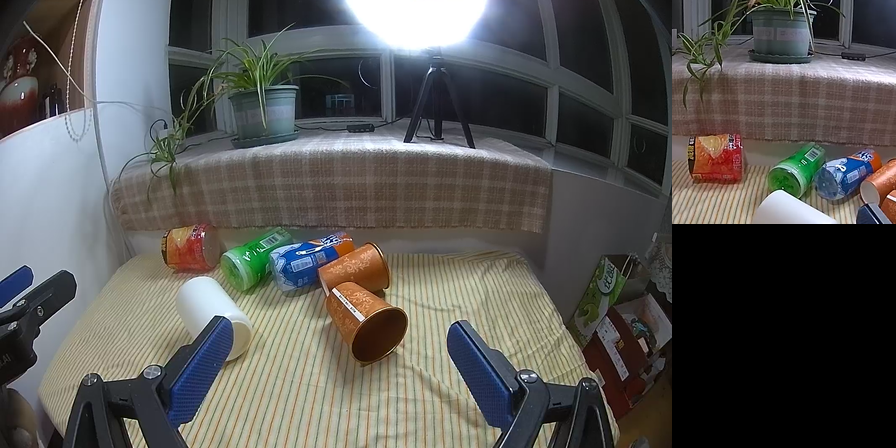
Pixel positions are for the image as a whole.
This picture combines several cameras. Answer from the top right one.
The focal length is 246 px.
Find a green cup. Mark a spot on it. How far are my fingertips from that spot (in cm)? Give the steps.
Where the fingertips would meet: at (751, 199), depth ≈ 13.1 cm
Green cup: at (794, 170), depth ≈ 38.3 cm
Ahead = object depth − fingertip depth = 38.3 − 13.1 = 25.2 cm
Right of the fingertips ≈ 6.7 cm
Down from the fingertips ≈ 2.1 cm
Distance = √(ahead² + right² + down²) = √(25.2² + 6.7² + 2.1²) = 26.2 cm
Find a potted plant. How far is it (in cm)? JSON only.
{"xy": [782, 36], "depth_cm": 48.7}
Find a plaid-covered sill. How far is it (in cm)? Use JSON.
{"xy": [800, 105], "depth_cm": 44.4}
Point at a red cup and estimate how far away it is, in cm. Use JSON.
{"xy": [715, 157], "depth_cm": 42.2}
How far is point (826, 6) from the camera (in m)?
1.082
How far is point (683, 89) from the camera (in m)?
0.449
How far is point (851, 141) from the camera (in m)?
0.464
